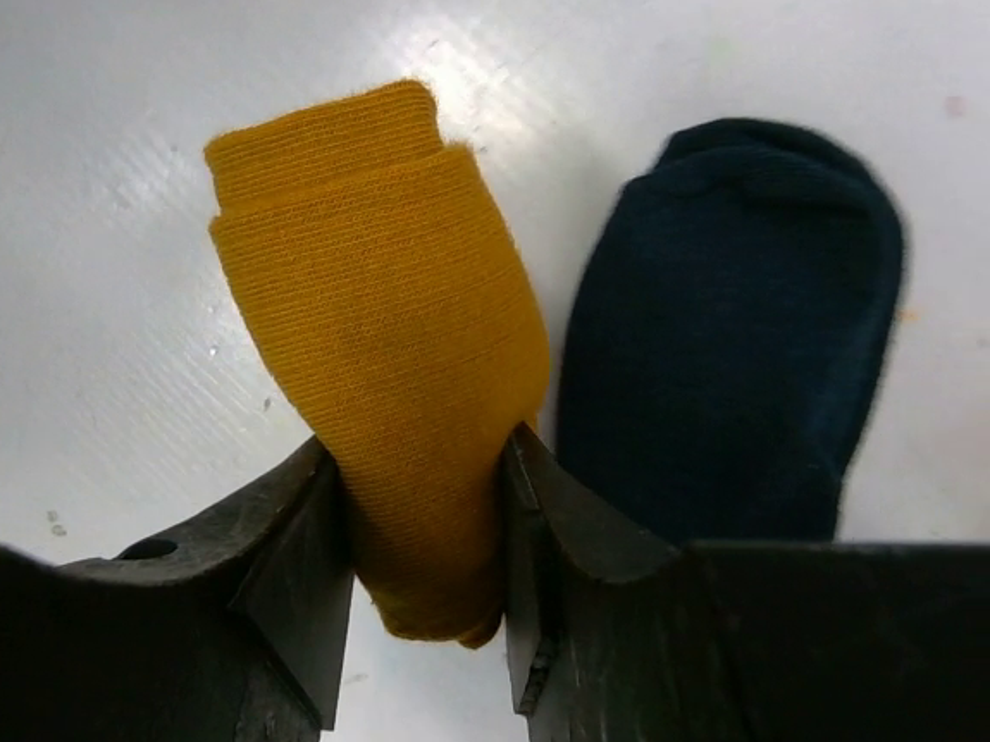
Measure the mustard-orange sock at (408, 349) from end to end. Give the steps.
Physical size ≈ 8.0 cm
Edge pixels: (303, 113), (498, 548)
Size in pixels = √((498 − 303)² + (548 − 113)²) = 477 px
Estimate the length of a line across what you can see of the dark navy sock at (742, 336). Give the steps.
Physical size ≈ 8.3 cm
Edge pixels: (578, 290), (876, 375)
Size in pixels = √((876 − 578)² + (375 − 290)²) = 310 px
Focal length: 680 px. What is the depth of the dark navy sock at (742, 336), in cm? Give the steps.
Distance = focal length × physical size / size in pixels = 680 × 8.3 / 310 = 18.2 cm
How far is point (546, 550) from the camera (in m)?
0.078
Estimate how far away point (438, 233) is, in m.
0.104
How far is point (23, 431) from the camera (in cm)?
21.4
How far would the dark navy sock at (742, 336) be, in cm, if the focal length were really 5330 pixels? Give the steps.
Distance = focal length × physical size / size in pixels = 5330 × 8.3 / 310 = 142.7 cm
